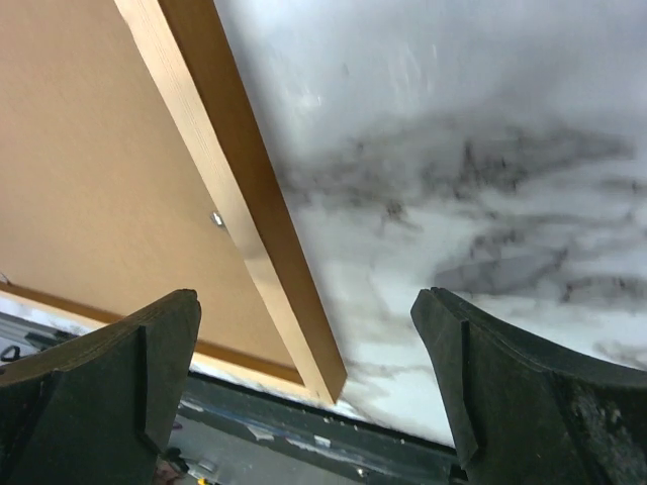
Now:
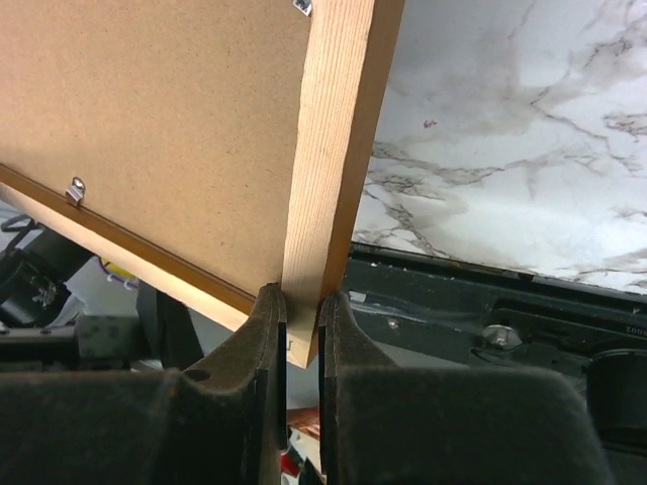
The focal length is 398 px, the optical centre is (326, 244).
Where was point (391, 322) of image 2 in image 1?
[360, 470]
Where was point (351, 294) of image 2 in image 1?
[316, 438]
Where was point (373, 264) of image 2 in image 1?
[326, 419]
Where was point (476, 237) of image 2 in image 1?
[407, 416]
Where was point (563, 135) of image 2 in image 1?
hidden
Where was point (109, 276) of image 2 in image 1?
hidden
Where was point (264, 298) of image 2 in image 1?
moved
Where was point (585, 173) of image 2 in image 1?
hidden
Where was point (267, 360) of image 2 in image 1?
on the gripper
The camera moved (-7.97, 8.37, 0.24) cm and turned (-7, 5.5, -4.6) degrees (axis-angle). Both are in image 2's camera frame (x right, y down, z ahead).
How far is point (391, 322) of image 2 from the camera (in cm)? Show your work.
In image 1: (360, 470)
Lens distortion: small
Without the rotation = (360, 470) rotated by (7, -5.5, 4.6) degrees = (306, 410)
Disparity in y = 410 − 322 = 88 px
Pixels from centre = 410 − 244 = 166 px
Depth = (focal length × move down − pixels from centre × move ahead) / disparity = (398 × 8.37 − 166 × 0.24) / 88 = (3331.26 − 39.84) / 88 = 3291.42 / 88 = 37.4 cm
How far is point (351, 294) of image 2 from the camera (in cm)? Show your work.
In image 1: (316, 438)
Lens distortion: small
Without the rotation = (316, 438) rotated by (7, -5.5, 4.6) degrees = (266, 379)
Disparity in x = 266 − 351 = -85 px
Pixels from centre = 266 − 326 = -60 px
Depth = (focal length × move right − pixels from centre × move ahead) / disparity = (398 × (-7.97) − (-60) × 0.24) / (-85) = (-3172.06 − (-14.4)) / (-85) = -3157.66 / (-85) = 37.1 cm
